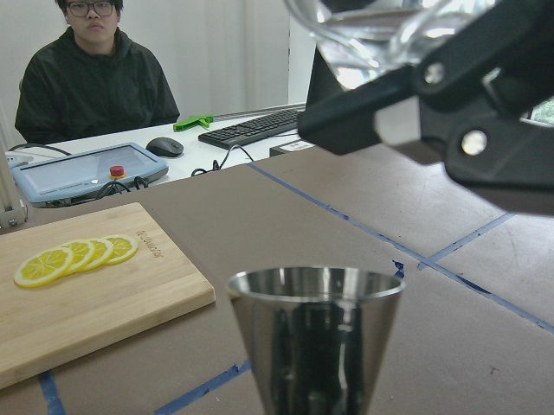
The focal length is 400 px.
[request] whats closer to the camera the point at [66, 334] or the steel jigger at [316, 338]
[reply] the steel jigger at [316, 338]
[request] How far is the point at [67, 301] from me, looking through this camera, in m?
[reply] 0.385 metres
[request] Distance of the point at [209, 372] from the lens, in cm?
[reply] 33.5 centimetres
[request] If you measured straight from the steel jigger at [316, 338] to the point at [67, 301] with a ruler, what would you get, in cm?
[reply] 34.2 centimetres
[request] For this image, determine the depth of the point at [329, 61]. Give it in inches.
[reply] 5.4 inches
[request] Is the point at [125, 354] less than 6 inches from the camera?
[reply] no
